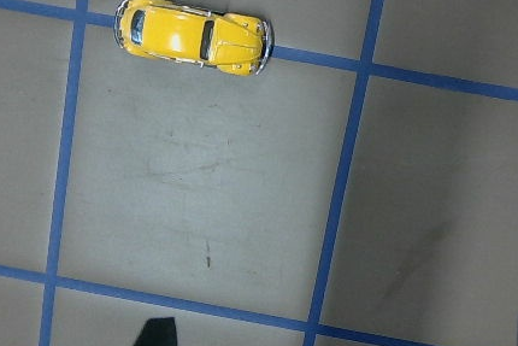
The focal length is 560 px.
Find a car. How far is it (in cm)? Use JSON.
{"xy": [154, 28], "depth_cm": 42.5}
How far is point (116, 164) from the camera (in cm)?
48.6
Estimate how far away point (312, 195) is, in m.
0.484
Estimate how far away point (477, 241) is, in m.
0.486
